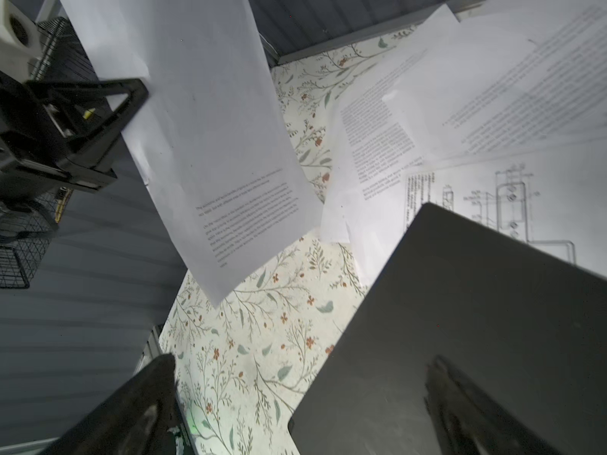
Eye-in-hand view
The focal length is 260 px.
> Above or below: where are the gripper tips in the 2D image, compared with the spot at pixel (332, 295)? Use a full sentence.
The gripper tips appear below the spot at pixel (332, 295) in the 2D image.
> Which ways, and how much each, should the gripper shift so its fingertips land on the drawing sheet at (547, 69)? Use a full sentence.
The move that takes the tool tip to the drawing sheet at (547, 69), in its own frame, is 236mm right, 100mm up and 213mm forward.
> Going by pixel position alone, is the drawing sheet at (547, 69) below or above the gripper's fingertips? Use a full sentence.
The drawing sheet at (547, 69) appears above the gripper's fingertips in the image.
